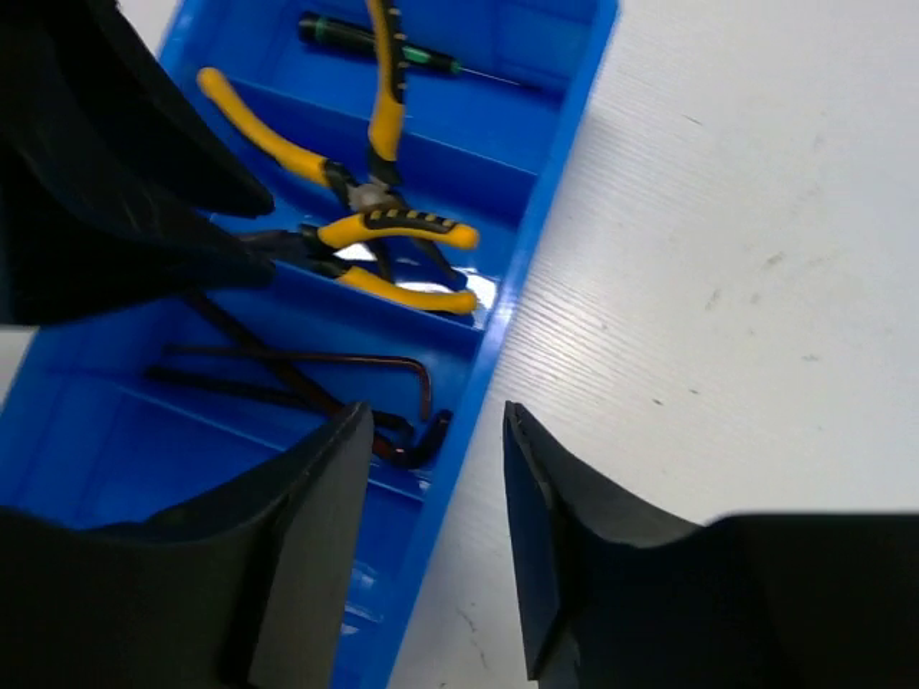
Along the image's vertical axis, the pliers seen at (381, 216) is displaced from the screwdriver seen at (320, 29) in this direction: down.
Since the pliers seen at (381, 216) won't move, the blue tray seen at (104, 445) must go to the right in the image to meet it.
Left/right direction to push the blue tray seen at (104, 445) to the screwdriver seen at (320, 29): right.
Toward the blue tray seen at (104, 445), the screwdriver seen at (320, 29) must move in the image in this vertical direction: down.
